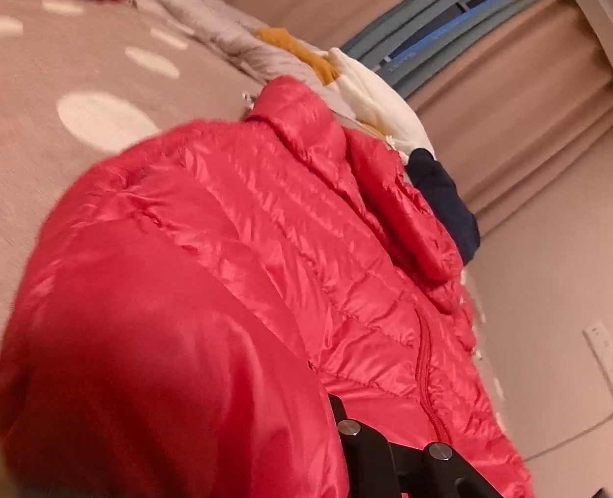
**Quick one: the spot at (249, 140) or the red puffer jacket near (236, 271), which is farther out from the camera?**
spot at (249, 140)

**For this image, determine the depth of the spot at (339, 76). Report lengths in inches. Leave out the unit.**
28.3

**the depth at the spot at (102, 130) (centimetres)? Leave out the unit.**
13.1

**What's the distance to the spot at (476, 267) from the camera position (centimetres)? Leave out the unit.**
143.0

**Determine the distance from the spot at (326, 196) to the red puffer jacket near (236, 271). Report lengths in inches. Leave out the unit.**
5.5

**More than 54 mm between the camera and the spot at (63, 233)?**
Yes

